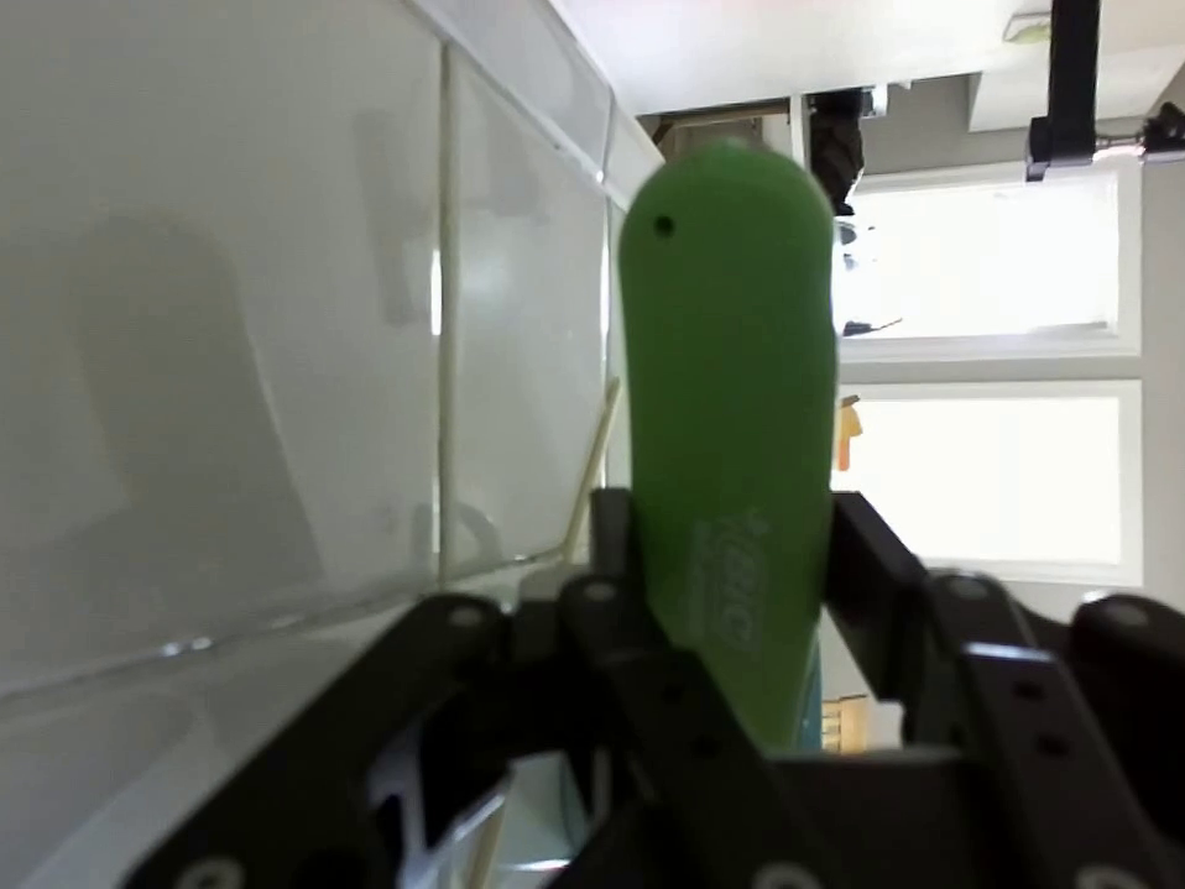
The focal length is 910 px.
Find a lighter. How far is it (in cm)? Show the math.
Pixel: (731, 359)
Edge pixels: (629, 452), (832, 444)
Apparent span = sqrt((832 - 629)**2 + (452 - 444)**2) = 203 px
Actual span ~ 3.3 cm
Depth = focal length * actual span / apparent span = 910 * 3.3 / 203 = 14.8 cm
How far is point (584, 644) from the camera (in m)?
0.11
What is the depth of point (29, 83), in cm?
9.5
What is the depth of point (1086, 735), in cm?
9.0
